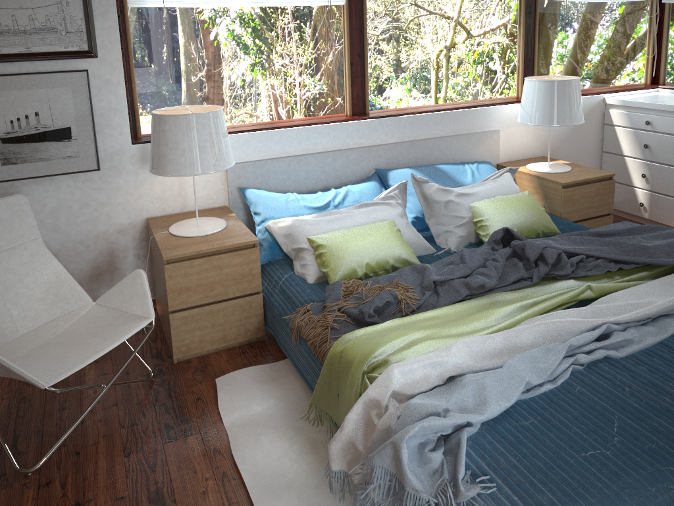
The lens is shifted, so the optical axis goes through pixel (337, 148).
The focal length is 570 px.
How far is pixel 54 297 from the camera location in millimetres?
2467

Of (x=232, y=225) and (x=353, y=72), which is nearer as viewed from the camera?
(x=232, y=225)

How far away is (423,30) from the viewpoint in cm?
371

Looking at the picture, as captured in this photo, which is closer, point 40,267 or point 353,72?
point 40,267

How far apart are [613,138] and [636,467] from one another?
125 inches

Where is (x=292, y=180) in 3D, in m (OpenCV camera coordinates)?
(-0.26, 0.19, 3.31)

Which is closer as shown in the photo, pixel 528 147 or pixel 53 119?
pixel 53 119

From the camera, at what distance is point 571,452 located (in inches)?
61.2

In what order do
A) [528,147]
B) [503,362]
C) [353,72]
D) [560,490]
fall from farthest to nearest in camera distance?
[528,147] > [353,72] > [503,362] > [560,490]

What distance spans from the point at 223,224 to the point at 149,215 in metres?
0.48

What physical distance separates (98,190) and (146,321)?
0.90m

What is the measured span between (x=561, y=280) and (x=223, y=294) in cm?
148

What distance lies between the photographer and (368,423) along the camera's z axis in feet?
5.57

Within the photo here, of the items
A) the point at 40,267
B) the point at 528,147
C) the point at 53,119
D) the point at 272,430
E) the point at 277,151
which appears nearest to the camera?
the point at 272,430

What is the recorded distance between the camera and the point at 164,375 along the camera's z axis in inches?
98.5

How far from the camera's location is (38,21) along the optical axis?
8.71 feet

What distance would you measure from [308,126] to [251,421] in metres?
1.66

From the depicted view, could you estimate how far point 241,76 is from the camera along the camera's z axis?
3264mm

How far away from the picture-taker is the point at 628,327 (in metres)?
2.12

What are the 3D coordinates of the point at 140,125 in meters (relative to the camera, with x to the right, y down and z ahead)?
(-1.05, -0.12, 3.07)

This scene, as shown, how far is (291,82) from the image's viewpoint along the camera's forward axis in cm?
339

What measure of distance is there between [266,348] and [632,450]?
1.60 meters

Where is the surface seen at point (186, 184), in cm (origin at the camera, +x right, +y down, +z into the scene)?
(-81, 19, 310)
